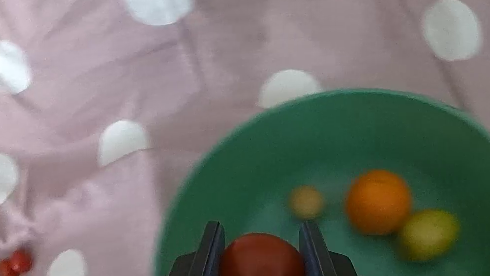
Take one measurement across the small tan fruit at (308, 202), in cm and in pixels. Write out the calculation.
Actual size ≈ 2.6 cm
Opposite edges: (288, 202), (325, 202)
Size in pixels = 325 − 288 = 37 px
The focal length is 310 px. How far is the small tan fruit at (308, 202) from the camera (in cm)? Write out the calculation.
Depth = focal length × actual size / size in pixels = 310 × 2.6 / 37 = 21.8 cm
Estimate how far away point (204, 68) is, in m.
0.32
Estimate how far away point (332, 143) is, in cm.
21.5
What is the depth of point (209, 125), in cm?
32.2
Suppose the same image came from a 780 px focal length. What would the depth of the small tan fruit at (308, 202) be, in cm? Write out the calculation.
Depth = focal length × actual size / size in pixels = 780 × 2.6 / 37 = 54.8 cm
